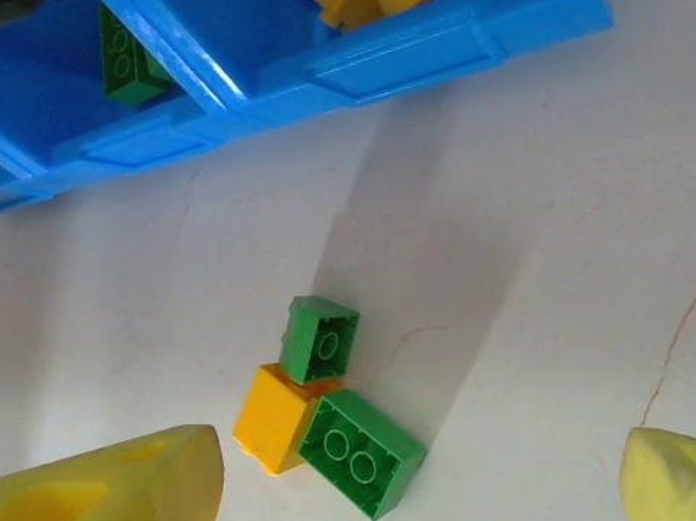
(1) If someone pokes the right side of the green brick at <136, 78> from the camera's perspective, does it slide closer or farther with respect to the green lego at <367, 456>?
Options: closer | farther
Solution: farther
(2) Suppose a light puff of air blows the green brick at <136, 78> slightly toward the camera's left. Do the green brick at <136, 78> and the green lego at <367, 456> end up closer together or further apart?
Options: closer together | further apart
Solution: further apart
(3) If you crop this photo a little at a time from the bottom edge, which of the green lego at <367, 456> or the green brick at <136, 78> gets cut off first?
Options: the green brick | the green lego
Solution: the green lego
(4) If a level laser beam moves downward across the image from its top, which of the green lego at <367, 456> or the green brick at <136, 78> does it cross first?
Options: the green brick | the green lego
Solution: the green brick
